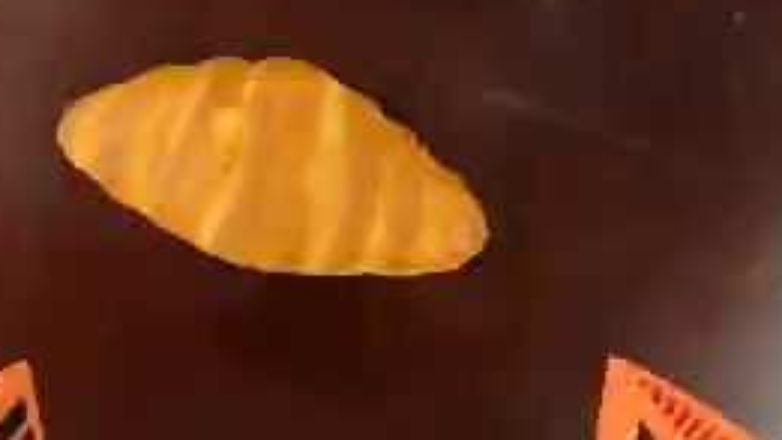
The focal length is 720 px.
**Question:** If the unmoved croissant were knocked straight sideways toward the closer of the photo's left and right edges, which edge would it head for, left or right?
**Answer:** left

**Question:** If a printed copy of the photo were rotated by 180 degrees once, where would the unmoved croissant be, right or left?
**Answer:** right

